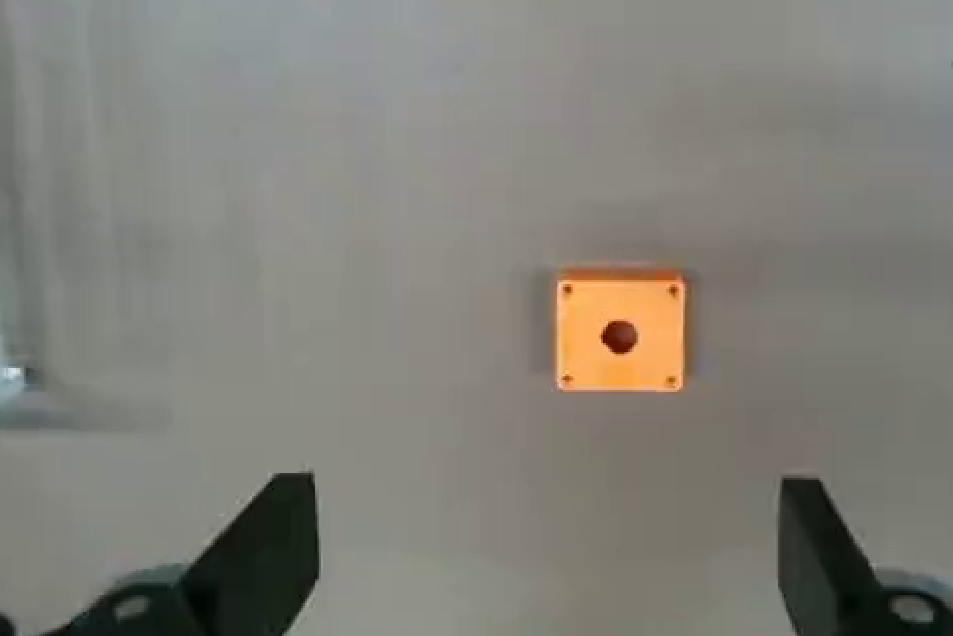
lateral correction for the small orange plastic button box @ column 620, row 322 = right
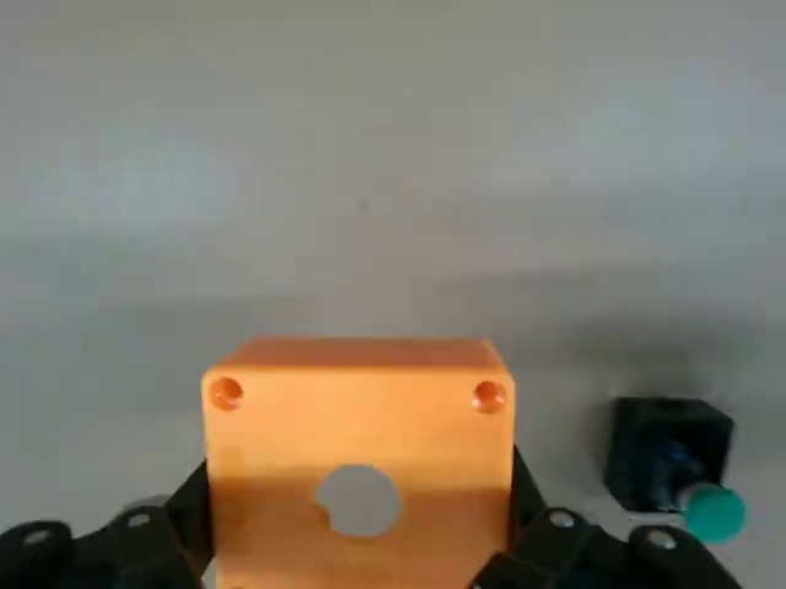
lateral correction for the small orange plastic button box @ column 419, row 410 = right
